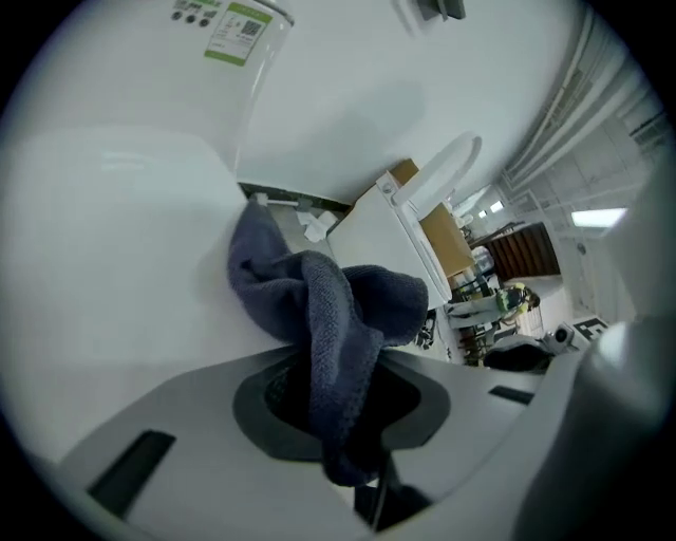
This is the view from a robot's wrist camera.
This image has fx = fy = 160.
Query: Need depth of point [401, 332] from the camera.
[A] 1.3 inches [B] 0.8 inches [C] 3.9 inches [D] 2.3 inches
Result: [C]
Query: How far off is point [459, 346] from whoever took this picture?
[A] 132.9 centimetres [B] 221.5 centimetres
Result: [B]
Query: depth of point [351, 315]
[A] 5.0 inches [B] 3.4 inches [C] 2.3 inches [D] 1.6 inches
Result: [B]
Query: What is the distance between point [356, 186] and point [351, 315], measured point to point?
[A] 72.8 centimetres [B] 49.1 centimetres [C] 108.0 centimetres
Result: [C]
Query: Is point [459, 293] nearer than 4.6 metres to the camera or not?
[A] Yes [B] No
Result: [A]
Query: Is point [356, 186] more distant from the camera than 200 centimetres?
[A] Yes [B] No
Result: [B]
